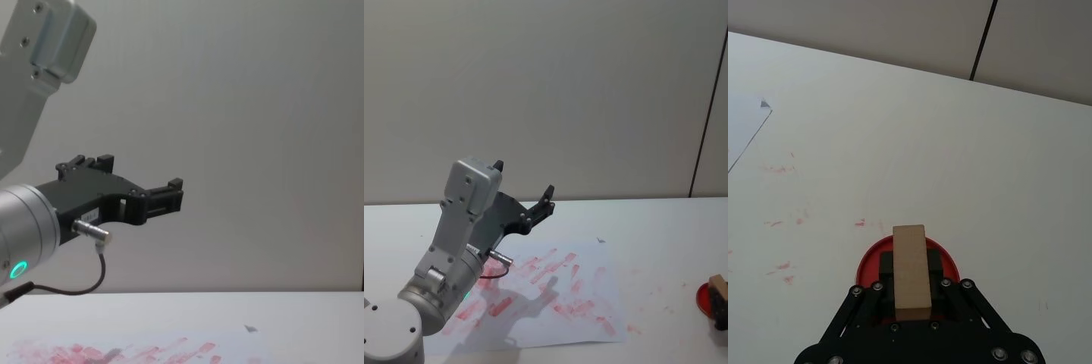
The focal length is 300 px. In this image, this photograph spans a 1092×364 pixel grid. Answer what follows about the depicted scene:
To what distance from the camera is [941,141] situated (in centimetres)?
28.9

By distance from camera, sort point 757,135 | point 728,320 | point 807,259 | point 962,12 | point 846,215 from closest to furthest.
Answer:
point 728,320, point 807,259, point 846,215, point 757,135, point 962,12

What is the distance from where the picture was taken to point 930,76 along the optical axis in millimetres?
349

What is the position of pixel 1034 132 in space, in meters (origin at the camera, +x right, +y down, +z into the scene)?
(0.128, -0.051, 0.310)

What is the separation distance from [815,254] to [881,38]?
27.2 cm

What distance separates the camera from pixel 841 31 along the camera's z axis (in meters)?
0.364

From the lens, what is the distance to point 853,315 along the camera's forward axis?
0.132 metres

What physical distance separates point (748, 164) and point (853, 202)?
97 mm

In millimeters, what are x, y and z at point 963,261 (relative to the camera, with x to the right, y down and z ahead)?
(38, 57, 214)

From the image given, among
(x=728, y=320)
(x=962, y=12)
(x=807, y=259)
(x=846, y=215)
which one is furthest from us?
(x=962, y=12)

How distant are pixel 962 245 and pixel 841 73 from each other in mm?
237

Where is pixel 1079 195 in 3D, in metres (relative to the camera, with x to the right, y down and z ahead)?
(0.149, 0.012, 0.265)

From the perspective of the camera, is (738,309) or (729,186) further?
(729,186)

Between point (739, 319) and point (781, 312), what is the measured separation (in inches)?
0.93

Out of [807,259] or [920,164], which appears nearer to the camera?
[807,259]

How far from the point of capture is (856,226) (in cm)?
22.2

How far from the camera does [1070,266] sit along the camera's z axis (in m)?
0.221

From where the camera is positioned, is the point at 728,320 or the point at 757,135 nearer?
the point at 728,320

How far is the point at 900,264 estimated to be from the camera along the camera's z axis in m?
0.147

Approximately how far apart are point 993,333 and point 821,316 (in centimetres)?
11.5

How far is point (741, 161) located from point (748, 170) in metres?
0.012

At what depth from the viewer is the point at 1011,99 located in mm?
336

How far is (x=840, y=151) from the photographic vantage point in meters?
0.267
